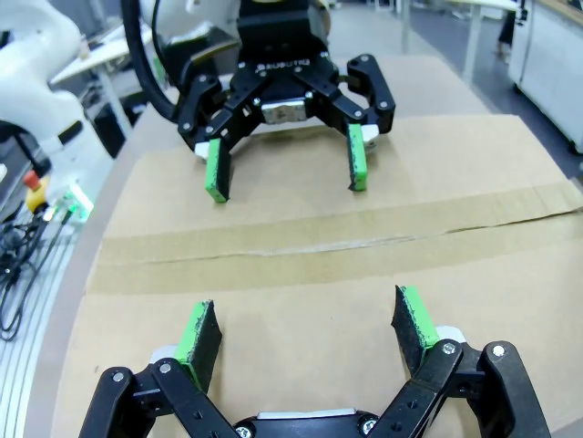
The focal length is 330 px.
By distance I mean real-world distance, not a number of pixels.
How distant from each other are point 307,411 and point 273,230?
9.6 centimetres

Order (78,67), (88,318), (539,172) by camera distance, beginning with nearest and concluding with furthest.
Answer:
1. (88,318)
2. (539,172)
3. (78,67)

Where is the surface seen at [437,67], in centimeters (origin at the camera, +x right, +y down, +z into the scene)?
(27.8, -30.3, 54.2)

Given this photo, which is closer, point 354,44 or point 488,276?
point 488,276

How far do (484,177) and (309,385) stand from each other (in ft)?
0.571

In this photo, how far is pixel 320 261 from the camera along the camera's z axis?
0.162 meters

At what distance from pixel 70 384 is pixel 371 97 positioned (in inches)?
10.03

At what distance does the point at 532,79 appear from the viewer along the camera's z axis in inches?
64.99

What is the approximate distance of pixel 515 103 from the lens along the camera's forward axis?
1.850 m

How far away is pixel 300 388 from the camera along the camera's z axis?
0.400 ft

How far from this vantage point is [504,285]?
0.135 m

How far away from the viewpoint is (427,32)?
9.611 ft

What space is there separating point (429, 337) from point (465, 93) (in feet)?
1.672

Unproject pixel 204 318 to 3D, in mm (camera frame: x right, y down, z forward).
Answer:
(-33, 35, 121)

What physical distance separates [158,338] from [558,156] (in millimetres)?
2143

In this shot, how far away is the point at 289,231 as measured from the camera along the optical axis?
17.8cm

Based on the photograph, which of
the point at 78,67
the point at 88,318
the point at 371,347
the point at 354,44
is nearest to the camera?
the point at 371,347

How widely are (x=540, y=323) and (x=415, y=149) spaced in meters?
0.148

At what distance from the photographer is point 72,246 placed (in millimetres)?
559

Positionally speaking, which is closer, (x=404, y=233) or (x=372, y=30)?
(x=404, y=233)

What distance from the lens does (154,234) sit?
19.0 centimetres

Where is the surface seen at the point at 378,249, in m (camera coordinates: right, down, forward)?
(0.044, 0.011, 0.164)

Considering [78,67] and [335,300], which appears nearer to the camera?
[335,300]
